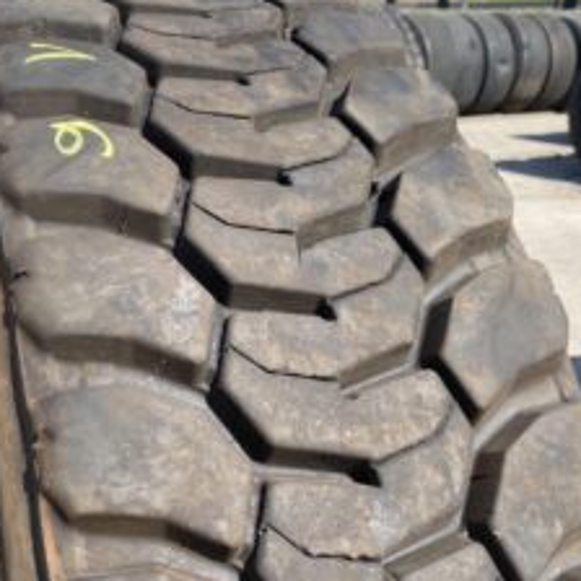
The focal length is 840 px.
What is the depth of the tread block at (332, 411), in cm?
34.3
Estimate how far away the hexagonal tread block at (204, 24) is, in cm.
47.3
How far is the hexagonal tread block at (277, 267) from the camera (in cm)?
37.0
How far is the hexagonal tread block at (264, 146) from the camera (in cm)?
40.5
